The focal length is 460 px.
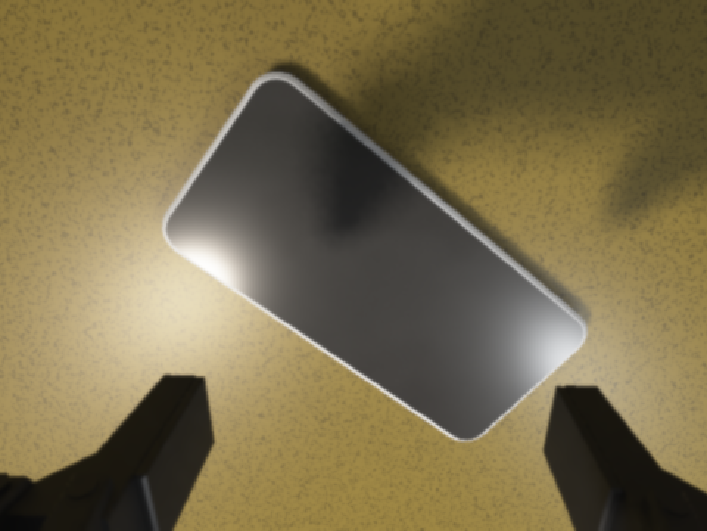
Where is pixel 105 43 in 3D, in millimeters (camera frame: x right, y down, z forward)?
(-82, -73, 158)

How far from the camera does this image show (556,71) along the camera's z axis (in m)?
0.154

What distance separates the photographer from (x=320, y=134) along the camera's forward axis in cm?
15.8

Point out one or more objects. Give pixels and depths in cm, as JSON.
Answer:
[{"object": "phone", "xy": [367, 261], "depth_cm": 17.3}]

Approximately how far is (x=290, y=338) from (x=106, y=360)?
0.260ft

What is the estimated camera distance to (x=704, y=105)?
0.511 feet

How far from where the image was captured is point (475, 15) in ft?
0.490

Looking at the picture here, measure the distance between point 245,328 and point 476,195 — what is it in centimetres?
10.7

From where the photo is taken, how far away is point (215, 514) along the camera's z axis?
0.234 meters

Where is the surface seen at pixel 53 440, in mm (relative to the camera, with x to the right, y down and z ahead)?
(-136, 80, 220)

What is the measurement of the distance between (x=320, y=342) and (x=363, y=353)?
1.8 cm

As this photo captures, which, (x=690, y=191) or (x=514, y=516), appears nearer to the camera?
(x=690, y=191)

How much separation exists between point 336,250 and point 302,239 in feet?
0.042

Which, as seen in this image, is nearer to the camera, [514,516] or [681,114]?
[681,114]

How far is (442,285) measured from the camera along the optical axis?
0.176 metres

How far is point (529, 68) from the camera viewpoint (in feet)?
0.506

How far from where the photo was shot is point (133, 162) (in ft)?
0.565
